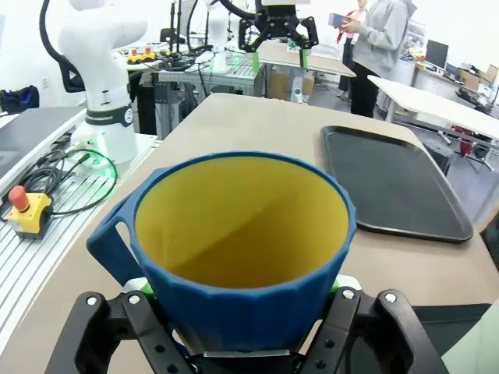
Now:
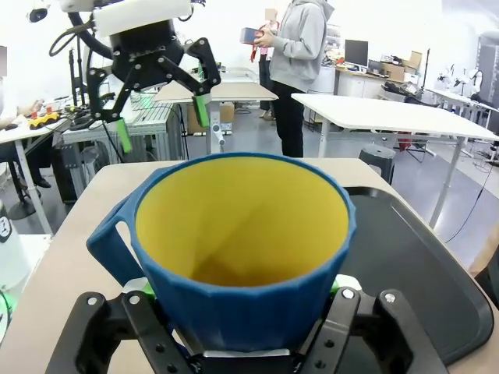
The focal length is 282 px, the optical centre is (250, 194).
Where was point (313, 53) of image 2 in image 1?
[393, 44]
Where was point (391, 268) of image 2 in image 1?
[409, 185]
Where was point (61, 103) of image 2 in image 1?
[155, 47]
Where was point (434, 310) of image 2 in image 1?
[433, 214]
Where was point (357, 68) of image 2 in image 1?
[435, 69]
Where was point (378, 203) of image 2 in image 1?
[413, 154]
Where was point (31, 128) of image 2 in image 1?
[129, 62]
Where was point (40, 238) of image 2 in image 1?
[148, 137]
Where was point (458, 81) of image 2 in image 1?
out of view
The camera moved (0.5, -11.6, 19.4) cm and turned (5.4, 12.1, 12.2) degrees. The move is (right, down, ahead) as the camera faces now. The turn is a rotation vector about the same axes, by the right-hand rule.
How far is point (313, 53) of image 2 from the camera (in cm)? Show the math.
In image 1: (393, 44)
Lens distortion: too large to triangulate
Depth ≈ 133.3 cm
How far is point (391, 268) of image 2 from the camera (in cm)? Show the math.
In image 1: (409, 185)
Lens distortion: too large to triangulate
Depth ≈ 32.1 cm
